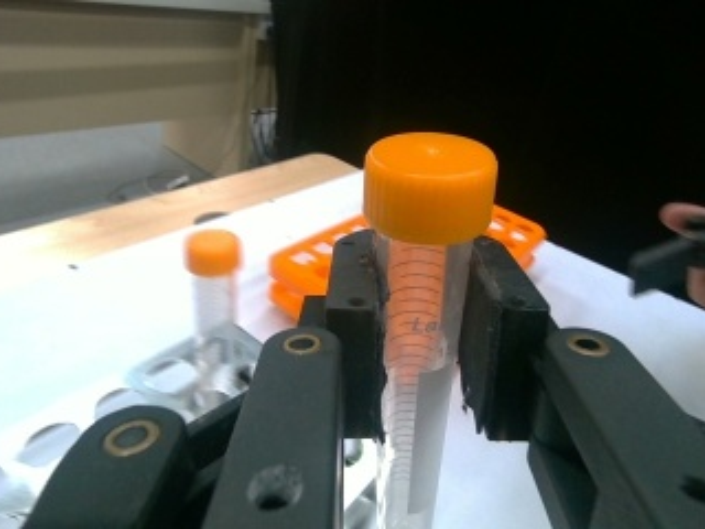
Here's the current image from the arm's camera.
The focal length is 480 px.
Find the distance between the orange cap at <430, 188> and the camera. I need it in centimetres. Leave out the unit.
7.8

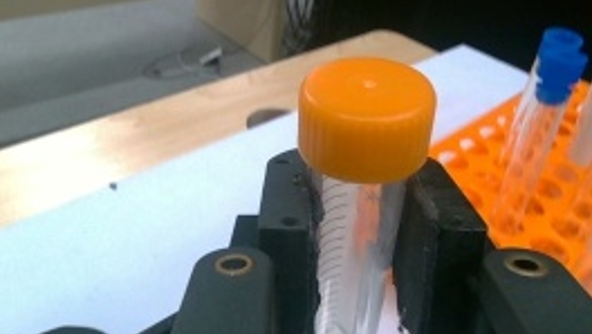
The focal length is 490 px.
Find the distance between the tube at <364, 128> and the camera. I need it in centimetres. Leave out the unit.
7.6

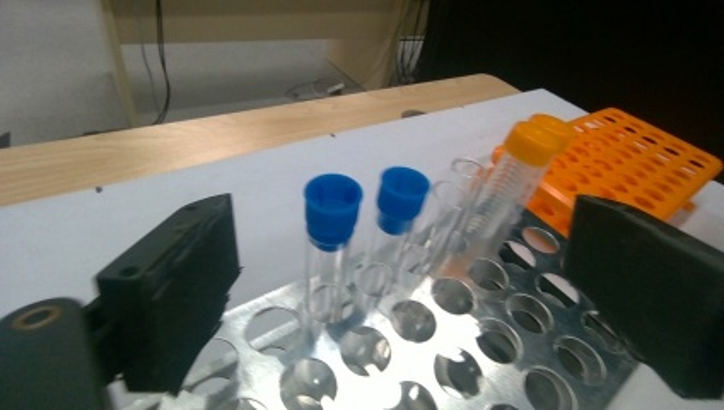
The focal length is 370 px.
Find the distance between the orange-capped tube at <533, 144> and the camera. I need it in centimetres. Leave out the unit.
15.4

